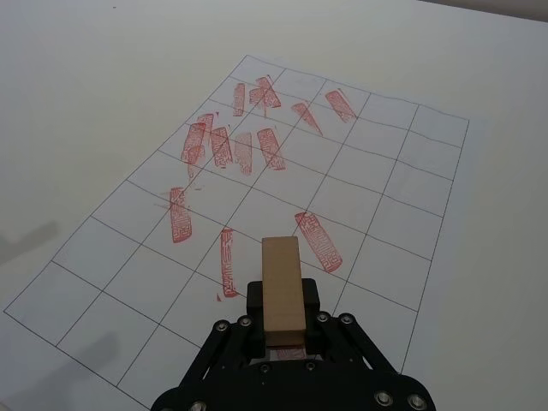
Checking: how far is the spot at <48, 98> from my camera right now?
Approx. 26.5 cm.

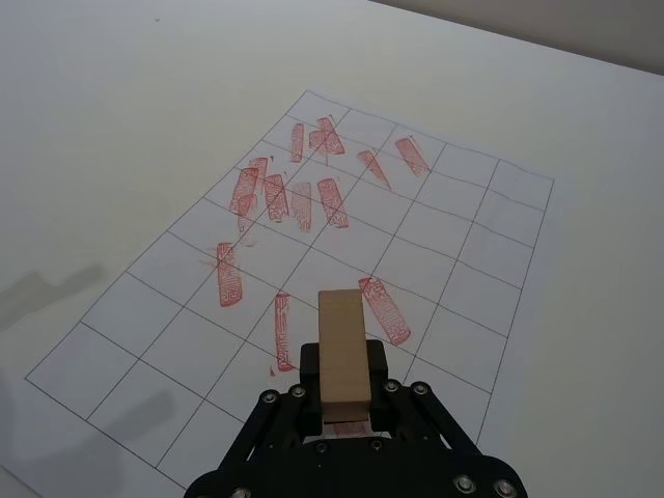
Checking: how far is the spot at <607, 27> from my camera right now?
Approx. 33.7 cm.

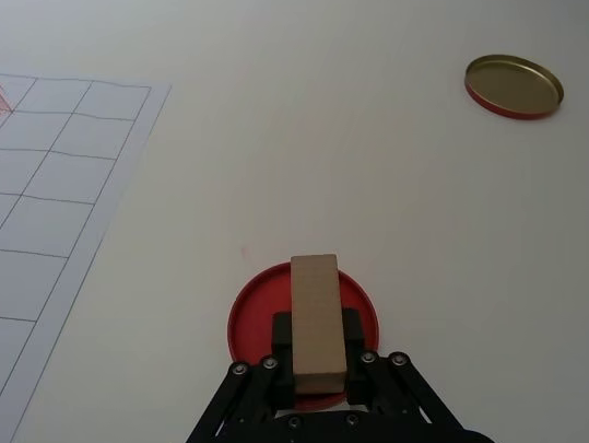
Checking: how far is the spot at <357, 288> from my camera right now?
Approx. 19.8 cm.

